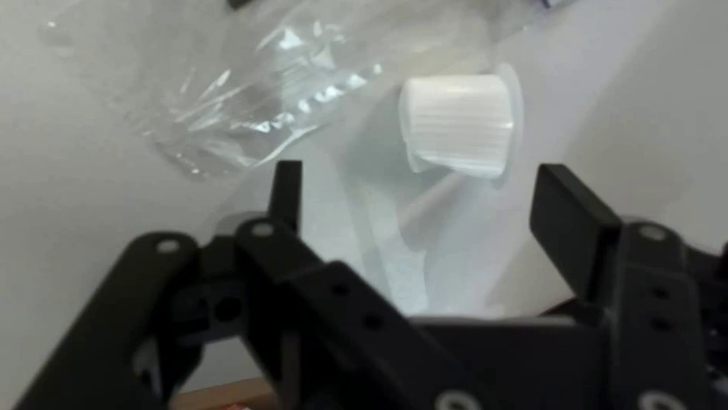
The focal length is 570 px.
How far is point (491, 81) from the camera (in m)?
0.152
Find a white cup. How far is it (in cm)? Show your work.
Location: (462, 123)
Edges: (456, 76), (459, 172)
Size in pixels = sqrt((459 - 456)**2 + (172 - 76)**2) = 96 px
True size ~ 2.6 cm
Depth = focal length * true size / size in pixels = 570 * 2.6 / 96 = 15.4 cm
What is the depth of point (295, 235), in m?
0.121
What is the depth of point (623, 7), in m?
0.162
